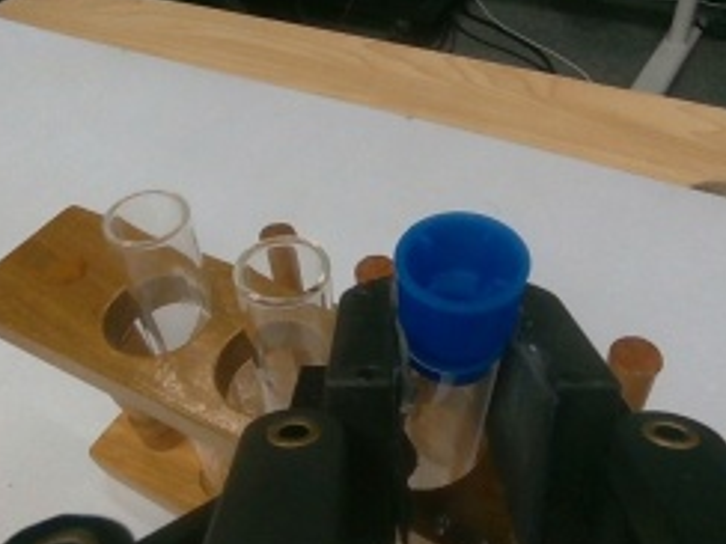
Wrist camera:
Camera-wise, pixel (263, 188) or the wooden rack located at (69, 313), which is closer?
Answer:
wooden rack located at (69, 313)
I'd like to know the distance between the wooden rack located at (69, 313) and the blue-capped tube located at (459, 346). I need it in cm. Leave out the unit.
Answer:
9.3
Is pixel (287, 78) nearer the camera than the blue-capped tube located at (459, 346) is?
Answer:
no
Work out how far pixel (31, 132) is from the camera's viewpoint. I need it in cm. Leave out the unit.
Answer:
35.1
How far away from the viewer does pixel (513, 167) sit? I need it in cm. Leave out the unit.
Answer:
28.8
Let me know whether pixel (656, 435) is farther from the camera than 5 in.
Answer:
no
